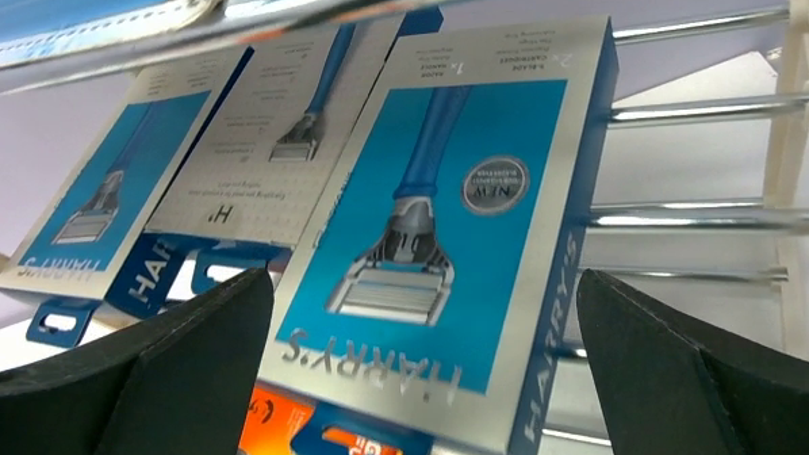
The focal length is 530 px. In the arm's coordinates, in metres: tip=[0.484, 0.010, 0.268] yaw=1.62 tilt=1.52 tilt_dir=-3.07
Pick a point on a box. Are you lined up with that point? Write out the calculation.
Box: pixel (420, 318)
Going straight down, the gripper lands at: (468, 331)
Error right in the picture ~ -0.018 m
Error up in the picture ~ 0.008 m
Picture right, in the arm's axes = (cos(yaw), sin(yaw)) = (cos(1.62), sin(1.62)) = (-0.049, 0.999)
Picture up, in the arm's axes = (-sin(yaw), cos(yaw)) = (-0.999, -0.049)
Move = error right * picture right + error up * picture up = -0.018 * (-0.049, 0.999) + 0.008 * (-0.999, -0.049) = (-0.007, -0.018) m
Target = tip + move = (0.484, 0.010) + (-0.007, -0.018) = (0.477, -0.008) m
Distance to move = sqrt((-0.007)**2 + (-0.018)**2) = 0.019 m
Lined up (within 0.02 m)? 0.019 < 0.02, so yes
